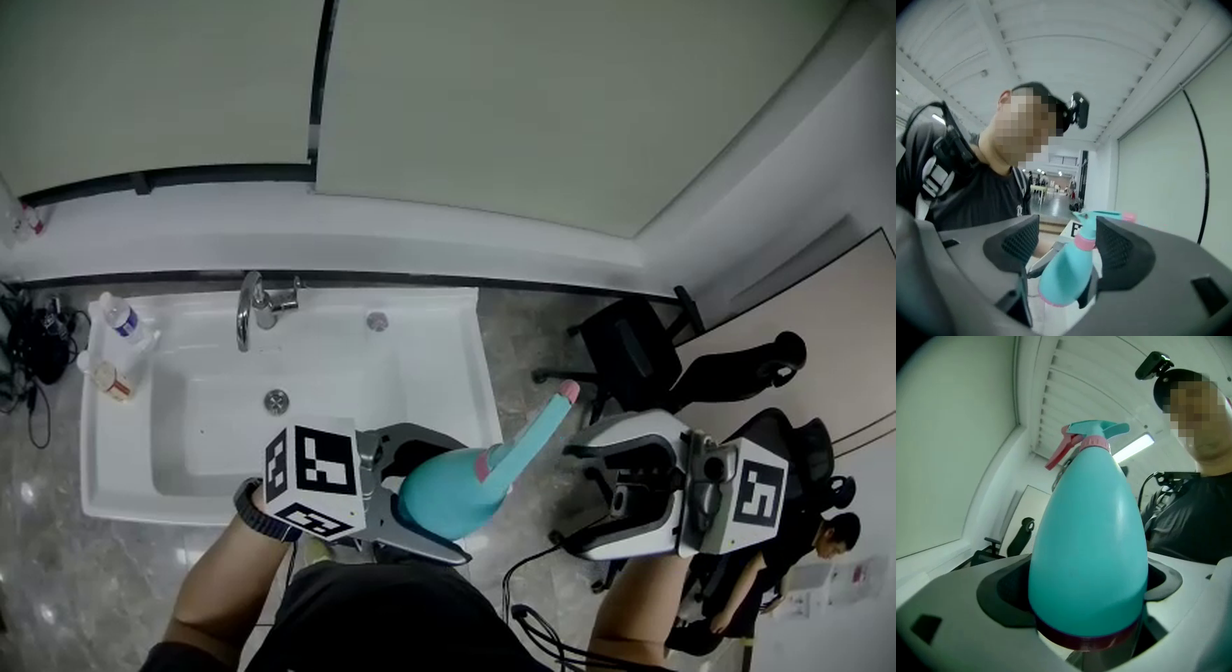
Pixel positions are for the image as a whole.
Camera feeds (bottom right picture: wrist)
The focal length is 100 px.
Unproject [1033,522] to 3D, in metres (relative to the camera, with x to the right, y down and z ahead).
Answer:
(-0.431, 0.260, 1.387)

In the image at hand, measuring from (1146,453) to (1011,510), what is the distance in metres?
3.271

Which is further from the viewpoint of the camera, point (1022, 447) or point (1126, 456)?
point (1022, 447)

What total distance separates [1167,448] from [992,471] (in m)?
3.014

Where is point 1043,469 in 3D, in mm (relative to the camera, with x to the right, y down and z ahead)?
(-600, -987, 2754)

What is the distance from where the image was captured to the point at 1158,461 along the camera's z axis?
1.337 m

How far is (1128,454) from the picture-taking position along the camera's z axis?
126.3 centimetres

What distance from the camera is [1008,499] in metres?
2.458

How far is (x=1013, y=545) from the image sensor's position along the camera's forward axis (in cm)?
134.3

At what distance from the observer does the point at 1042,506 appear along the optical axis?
2.345 meters

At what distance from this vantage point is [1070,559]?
0.183 feet

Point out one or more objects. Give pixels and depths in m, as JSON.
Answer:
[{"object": "bottle", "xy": [1089, 547], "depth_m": 0.055}]

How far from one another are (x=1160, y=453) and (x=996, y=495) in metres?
3.258

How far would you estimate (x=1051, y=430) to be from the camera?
1.960 m

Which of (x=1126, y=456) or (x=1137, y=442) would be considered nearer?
(x=1137, y=442)

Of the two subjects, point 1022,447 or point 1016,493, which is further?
point 1016,493

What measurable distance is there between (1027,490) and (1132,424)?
244.0 cm
